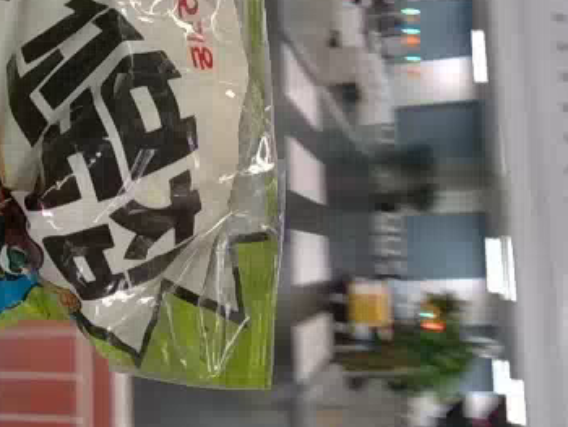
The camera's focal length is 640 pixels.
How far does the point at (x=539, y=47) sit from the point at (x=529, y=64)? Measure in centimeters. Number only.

1.0

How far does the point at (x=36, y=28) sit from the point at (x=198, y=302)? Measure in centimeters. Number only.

8.8

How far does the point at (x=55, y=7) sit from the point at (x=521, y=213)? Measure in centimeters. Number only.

25.2

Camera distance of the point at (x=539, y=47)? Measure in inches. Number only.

13.5

